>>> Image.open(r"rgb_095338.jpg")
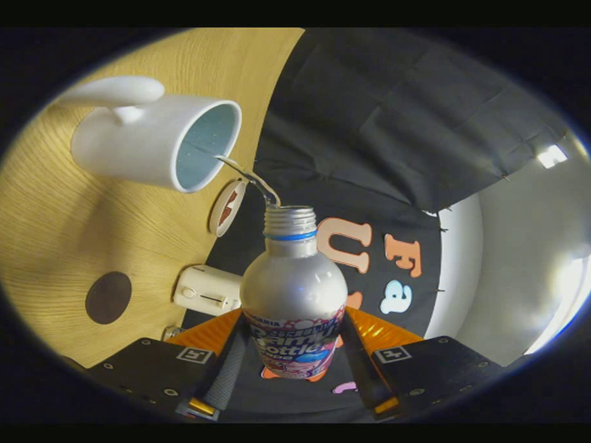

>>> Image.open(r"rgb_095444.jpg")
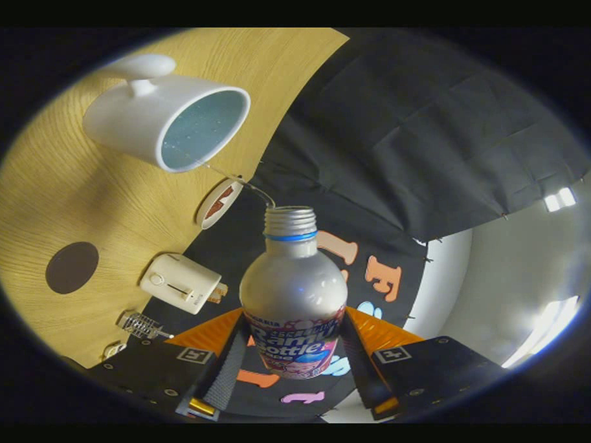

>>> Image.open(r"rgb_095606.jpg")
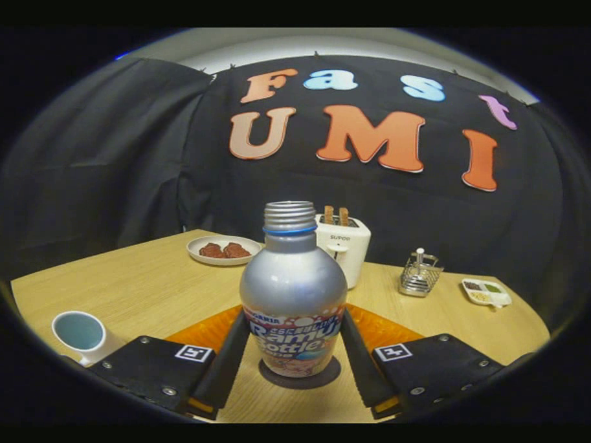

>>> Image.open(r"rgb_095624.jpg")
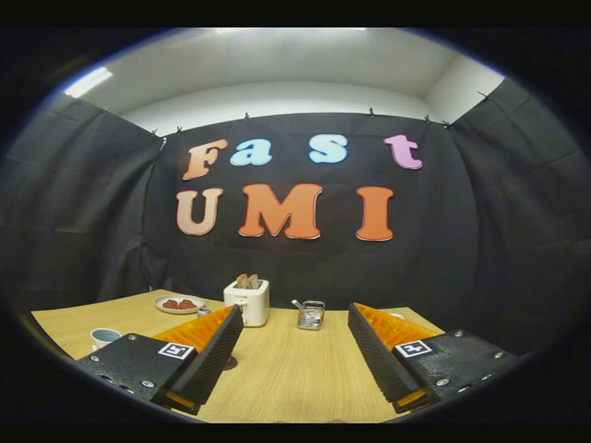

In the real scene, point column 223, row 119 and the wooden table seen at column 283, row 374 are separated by 173.2 cm, point to point.
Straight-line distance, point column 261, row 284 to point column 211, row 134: 96.6 cm.
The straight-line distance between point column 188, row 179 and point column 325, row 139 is 74.4 cm.
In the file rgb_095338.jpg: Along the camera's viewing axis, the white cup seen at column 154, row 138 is 7.2 cm out.
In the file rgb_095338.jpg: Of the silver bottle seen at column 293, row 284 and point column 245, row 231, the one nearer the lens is the silver bottle seen at column 293, row 284.
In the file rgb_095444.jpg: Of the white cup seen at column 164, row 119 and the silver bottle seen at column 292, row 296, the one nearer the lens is the white cup.
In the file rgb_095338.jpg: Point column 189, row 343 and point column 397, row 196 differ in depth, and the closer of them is point column 189, row 343.
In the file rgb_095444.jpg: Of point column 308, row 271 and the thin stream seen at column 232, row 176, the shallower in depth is point column 308, row 271.
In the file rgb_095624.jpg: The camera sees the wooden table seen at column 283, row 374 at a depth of 32.6 cm.
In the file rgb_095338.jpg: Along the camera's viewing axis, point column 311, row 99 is 61.0 cm out.
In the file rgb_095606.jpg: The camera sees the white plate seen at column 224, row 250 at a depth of 56.3 cm.
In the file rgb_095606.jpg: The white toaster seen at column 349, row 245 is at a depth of 38.7 cm.
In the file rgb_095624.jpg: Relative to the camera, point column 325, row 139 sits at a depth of 93.8 cm.
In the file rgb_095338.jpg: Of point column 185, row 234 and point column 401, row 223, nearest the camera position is point column 185, row 234.
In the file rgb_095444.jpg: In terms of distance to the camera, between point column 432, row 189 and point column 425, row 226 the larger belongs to point column 425, row 226.
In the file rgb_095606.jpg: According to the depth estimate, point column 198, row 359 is 6.3 cm from the camera.
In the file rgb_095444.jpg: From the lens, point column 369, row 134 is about 66.0 cm away.
